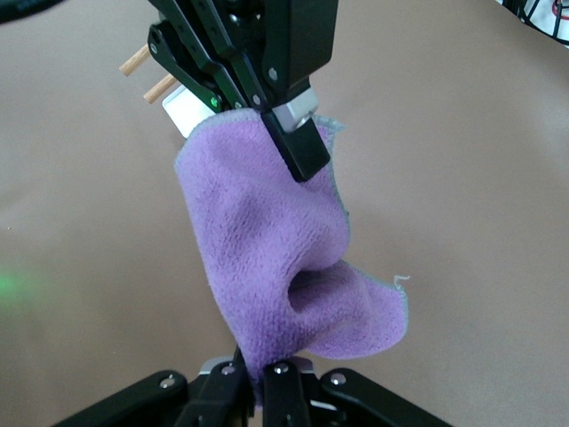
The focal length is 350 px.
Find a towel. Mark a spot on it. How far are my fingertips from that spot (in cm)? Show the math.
Where the fingertips would meet: at (264, 340), depth ~ 16.4 cm
Towel: at (273, 233), depth ~ 13.9 cm
Ahead = object depth - fingertip depth = 13.9 - 16.4 = -2.5 cm
Right of the fingertips ~ 0.5 cm
Down from the fingertips ~ -5.2 cm
Straight-line distance = sqrt(ahead**2 + right**2 + down**2) = sqrt((-2.5)**2 + 0.5**2 + (-5.2)**2) = 5.8 cm
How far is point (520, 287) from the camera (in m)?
0.386
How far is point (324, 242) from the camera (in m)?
0.146
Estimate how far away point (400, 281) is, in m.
0.422
